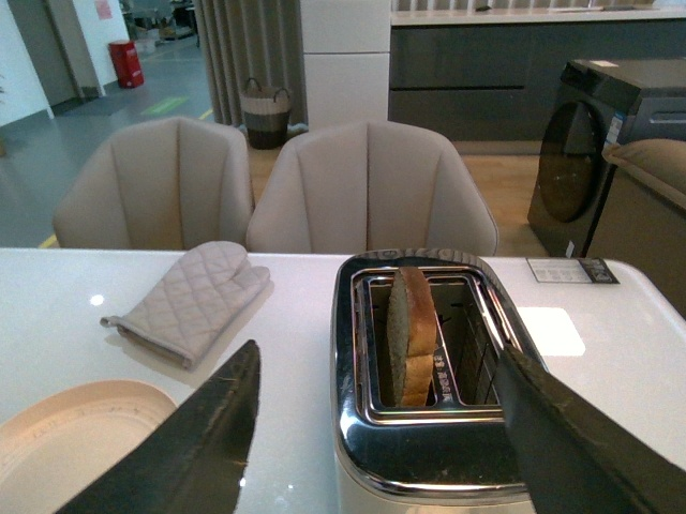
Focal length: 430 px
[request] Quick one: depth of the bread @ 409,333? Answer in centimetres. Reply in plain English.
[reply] The camera is 28.8 centimetres from the bread @ 409,333.
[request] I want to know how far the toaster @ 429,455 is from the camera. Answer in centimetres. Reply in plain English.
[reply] I'd say 24.6 centimetres.
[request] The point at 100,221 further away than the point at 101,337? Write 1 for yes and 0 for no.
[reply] 1
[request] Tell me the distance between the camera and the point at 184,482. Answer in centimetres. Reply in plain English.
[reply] The depth is 6.2 centimetres.
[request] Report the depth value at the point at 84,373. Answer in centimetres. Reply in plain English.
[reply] The camera is 54.6 centimetres from the point at 84,373.
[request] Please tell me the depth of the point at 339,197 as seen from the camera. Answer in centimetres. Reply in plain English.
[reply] Around 90.2 centimetres.
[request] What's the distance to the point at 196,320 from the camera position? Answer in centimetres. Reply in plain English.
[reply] Approximately 57.9 centimetres.
